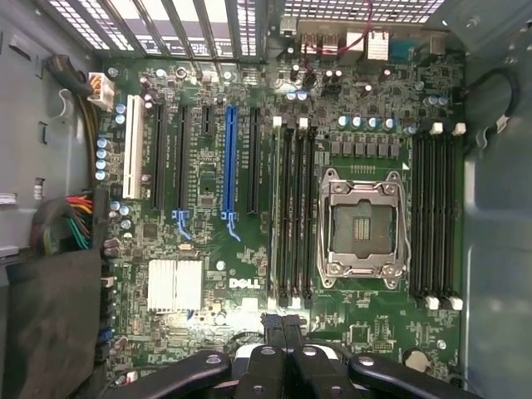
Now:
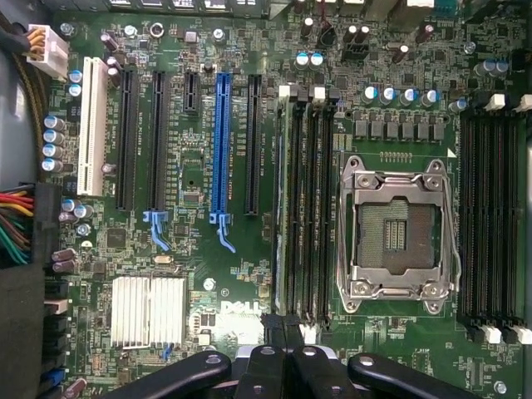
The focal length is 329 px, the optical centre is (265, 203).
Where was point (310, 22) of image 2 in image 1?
[297, 67]
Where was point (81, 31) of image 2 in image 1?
[123, 73]
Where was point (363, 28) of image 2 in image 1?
[337, 72]
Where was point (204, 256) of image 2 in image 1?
[216, 244]
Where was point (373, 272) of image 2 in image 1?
[345, 256]
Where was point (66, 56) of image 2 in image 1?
[113, 93]
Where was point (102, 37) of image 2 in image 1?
[141, 80]
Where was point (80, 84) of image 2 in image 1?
[124, 114]
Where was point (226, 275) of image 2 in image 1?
[233, 259]
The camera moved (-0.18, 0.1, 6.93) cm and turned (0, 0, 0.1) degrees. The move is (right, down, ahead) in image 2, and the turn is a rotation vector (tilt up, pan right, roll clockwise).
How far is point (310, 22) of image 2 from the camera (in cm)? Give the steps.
Match in image 1: (297, 67)
Lens distortion: small
Corrected for the turn = (297, 67) rotated by (0, 0, -0.1) degrees = (297, 67)
Parallax in y = 67 - 22 = 45 px
Pixels from centre = 67 - 203 = -136 px
Depth = (focal length * move down - pixels from centre * move ahead) / parallax = (329 * 0.1 - (-136) * 6.93) / 45 = (32.9 - (-942.48)) / 45 = 975.38 / 45 = 21.7 cm
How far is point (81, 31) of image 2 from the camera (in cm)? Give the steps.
Match in image 1: (123, 73)
Lens distortion: small
Corrected for the turn = (123, 73) rotated by (0, 0, -0.1) degrees = (123, 73)
Parallax in x = 123 - 81 = 42 px
Pixels from centre = 123 - 265 = -142 px
Depth = (focal length * move right - pixels from centre * move ahead) / parallax = (329 * (-0.18) - (-142) * 6.93) / 42 = (-59.22 - (-984.06)) / 42 = 924.84 / 42 = 22.0 cm
